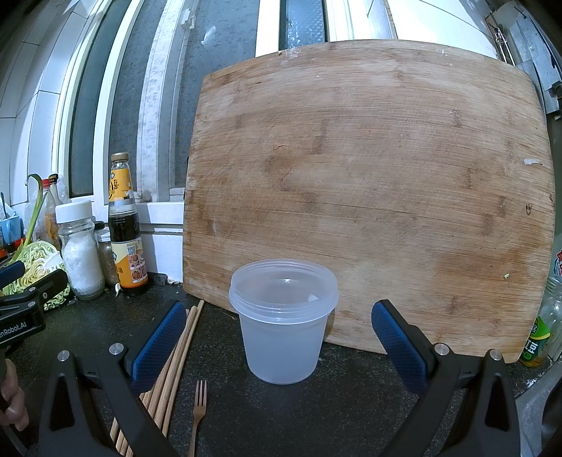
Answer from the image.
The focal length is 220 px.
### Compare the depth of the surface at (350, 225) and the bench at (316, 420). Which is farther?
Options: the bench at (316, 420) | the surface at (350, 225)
the surface at (350, 225)

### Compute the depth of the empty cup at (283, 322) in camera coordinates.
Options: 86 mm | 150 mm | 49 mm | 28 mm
150 mm

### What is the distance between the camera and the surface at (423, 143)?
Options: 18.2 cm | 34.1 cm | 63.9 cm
18.2 cm

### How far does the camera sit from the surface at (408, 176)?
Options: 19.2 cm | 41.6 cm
19.2 cm

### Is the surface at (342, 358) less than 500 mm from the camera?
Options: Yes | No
Yes

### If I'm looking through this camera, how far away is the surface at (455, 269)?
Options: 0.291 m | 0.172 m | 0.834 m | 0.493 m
0.172 m

